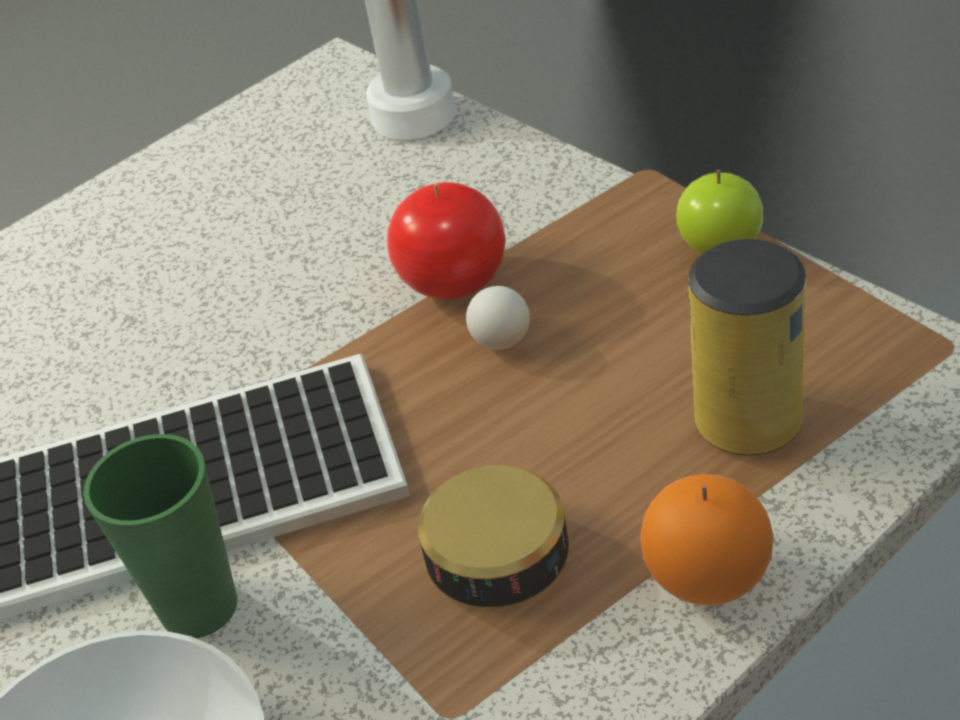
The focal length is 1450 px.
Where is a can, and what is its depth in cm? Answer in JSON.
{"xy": [494, 536], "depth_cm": 81.7}
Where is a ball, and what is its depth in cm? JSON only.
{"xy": [498, 317], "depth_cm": 95.5}
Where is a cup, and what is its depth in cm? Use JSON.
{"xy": [169, 540], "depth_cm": 77.0}
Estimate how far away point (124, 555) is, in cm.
78.3
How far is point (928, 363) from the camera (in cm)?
92.1
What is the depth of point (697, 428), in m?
0.90
